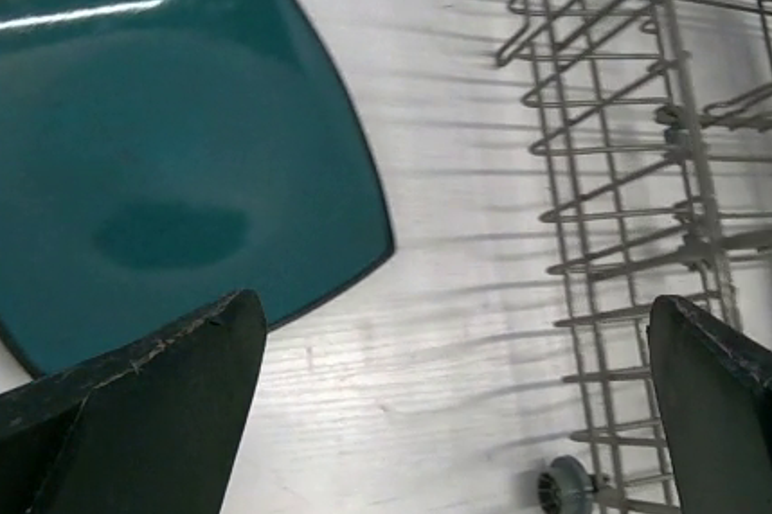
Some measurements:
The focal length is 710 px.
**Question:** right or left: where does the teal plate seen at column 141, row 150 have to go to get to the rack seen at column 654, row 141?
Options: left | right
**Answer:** right

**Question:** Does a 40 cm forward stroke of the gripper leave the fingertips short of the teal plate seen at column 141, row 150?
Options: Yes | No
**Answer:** No

